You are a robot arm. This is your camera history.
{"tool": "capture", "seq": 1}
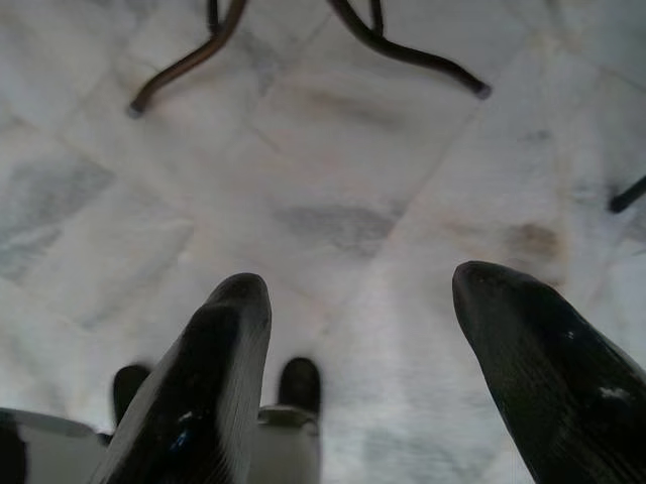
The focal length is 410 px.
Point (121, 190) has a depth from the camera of 67.5 centimetres.
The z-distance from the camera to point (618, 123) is 70.2 centimetres.
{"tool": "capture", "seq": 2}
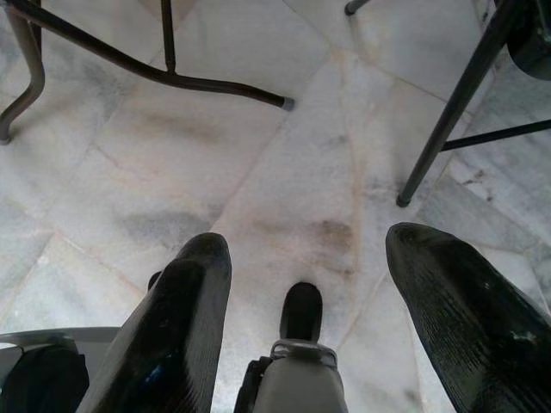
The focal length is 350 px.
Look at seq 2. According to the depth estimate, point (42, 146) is 70.6 centimetres from the camera.
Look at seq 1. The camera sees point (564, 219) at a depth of 64.4 centimetres.
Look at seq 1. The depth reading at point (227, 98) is 69.9 centimetres.
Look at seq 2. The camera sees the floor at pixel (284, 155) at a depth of 66.8 centimetres.
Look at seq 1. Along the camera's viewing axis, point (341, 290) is 62.7 centimetres out.
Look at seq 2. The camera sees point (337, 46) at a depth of 69.6 centimetres.
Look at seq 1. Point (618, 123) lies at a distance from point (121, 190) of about 85.2 centimetres.
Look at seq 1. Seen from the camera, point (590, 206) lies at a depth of 64.9 centimetres.
